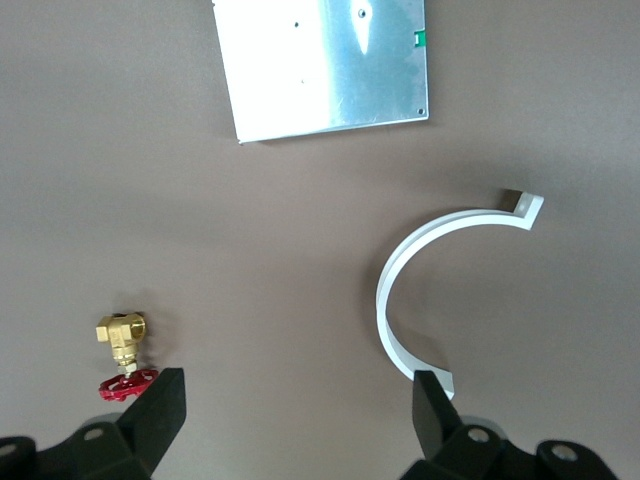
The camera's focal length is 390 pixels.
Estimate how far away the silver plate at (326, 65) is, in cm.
25.0
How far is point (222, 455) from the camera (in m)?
0.41
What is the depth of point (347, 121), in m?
0.26
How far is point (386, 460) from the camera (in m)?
0.40
